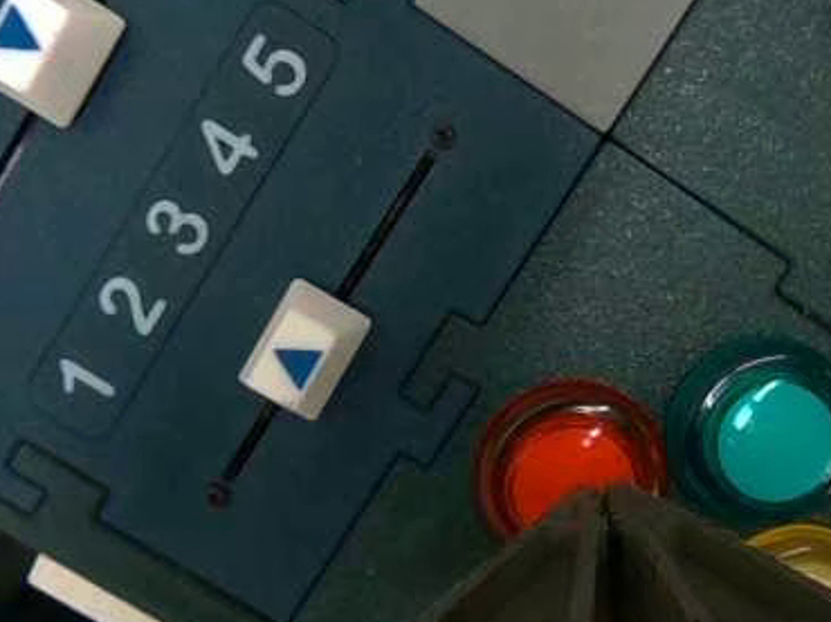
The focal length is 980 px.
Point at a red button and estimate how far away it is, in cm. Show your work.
Location: (571, 438)
Edge pixels: (476, 477), (656, 423)
Span in pixels = sqrt((656 - 476)^2 + (477 - 423)^2) = 188 px
Physical span: about 3.1 cm
Distance from the camera = focal length * physical span / span in pixels = 980 * 3.1 / 188 = 16.2 cm
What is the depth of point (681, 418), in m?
0.162
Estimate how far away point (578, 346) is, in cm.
16.3
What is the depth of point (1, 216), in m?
0.155
